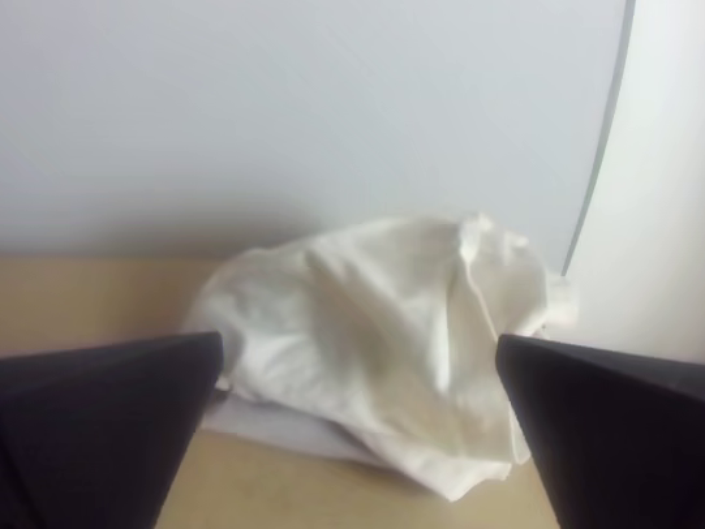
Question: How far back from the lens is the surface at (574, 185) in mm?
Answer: 717 millimetres.

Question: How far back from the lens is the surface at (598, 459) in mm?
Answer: 65 millimetres.

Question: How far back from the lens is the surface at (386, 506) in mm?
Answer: 278 millimetres.

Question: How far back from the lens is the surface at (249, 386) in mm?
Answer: 280 millimetres.

